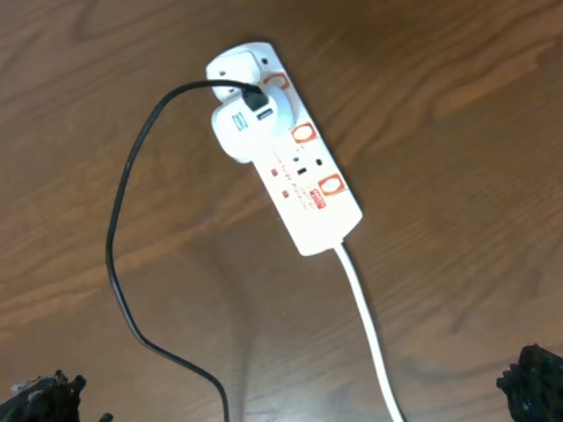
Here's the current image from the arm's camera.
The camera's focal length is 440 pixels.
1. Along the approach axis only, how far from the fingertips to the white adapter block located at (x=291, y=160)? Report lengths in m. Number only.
0.313
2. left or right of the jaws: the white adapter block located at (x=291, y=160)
right
